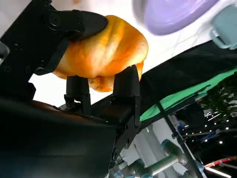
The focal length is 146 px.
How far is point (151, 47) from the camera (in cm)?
37.6
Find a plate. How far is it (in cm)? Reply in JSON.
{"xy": [174, 15], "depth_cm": 27.7}
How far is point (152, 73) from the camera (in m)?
0.84
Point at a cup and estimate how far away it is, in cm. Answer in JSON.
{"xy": [226, 26], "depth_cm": 38.4}
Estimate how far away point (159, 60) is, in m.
0.48
